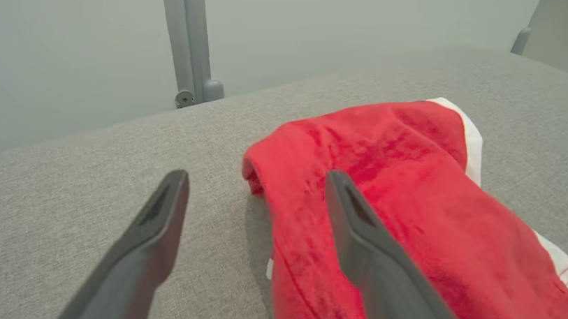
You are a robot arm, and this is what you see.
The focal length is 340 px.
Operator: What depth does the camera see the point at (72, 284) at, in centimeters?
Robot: 17.8
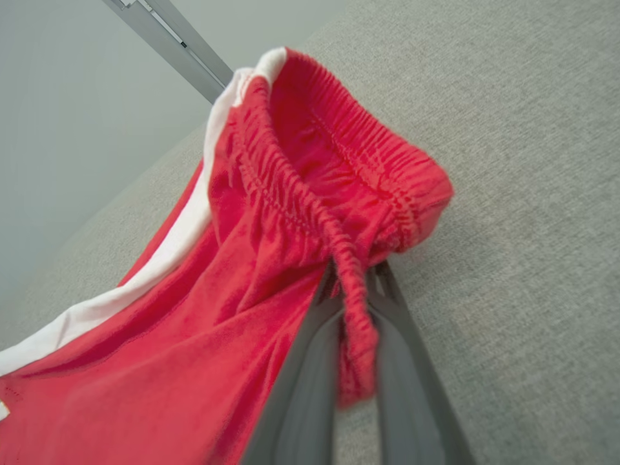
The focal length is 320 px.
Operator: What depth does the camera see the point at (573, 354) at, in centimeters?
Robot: 8.6
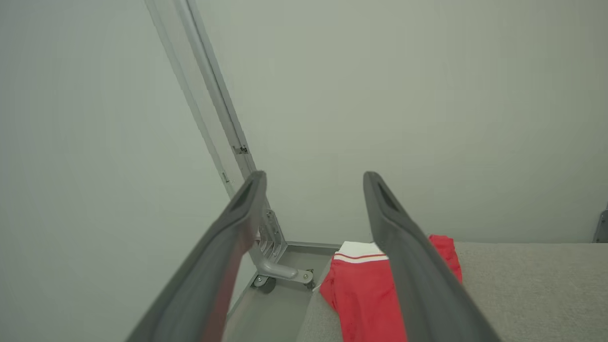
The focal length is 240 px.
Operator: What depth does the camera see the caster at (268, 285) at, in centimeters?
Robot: 72.5
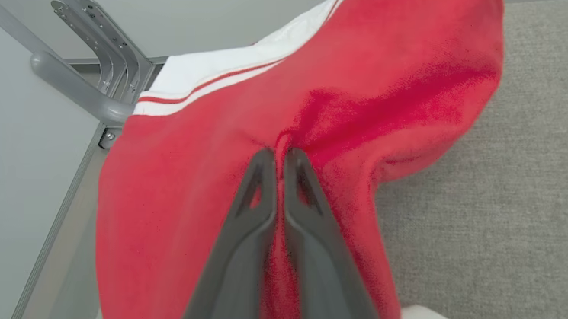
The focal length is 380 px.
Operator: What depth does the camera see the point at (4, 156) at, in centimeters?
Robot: 44.8
